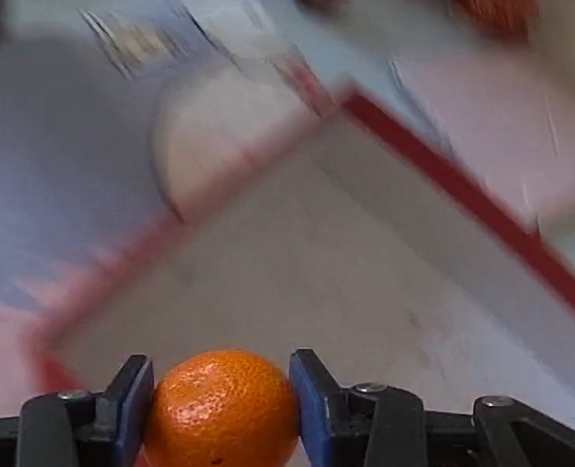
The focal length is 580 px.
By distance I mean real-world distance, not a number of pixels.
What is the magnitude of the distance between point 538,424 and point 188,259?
0.218m

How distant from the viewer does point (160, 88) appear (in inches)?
13.42

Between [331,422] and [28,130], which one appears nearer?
[331,422]

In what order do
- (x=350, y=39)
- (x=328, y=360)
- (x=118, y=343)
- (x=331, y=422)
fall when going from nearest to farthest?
(x=331, y=422), (x=118, y=343), (x=328, y=360), (x=350, y=39)

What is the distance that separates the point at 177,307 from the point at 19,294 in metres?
0.077

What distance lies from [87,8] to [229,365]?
0.373 meters

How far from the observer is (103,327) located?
237 mm

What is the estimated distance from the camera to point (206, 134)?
1.110 ft

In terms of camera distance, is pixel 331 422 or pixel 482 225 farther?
pixel 482 225

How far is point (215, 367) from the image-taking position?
117 mm

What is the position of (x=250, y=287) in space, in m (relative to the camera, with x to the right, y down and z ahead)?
(-0.019, 0.028, 0.295)

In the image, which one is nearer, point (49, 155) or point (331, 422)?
point (331, 422)

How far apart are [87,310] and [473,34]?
0.523 metres

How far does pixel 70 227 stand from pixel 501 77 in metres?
0.433

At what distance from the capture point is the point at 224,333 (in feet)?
0.907

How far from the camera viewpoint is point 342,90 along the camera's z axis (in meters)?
0.304

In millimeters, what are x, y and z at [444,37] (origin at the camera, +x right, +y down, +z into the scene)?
(163, -197, 552)

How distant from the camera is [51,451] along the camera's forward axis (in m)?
0.077

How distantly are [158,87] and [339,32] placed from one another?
21.5 cm

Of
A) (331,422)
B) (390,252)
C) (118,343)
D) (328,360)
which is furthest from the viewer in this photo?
(390,252)

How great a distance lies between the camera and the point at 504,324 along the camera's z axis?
33.8 cm

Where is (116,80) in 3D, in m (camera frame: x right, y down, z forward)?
(-0.102, -0.093, 0.331)

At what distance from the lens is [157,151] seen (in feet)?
1.051
